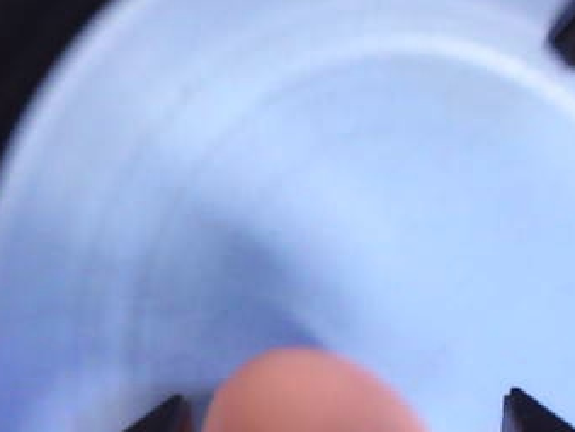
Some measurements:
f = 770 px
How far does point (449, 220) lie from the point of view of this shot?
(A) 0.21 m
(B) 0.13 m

A

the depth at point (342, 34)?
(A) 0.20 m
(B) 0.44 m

A

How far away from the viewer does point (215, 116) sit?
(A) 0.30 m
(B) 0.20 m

B

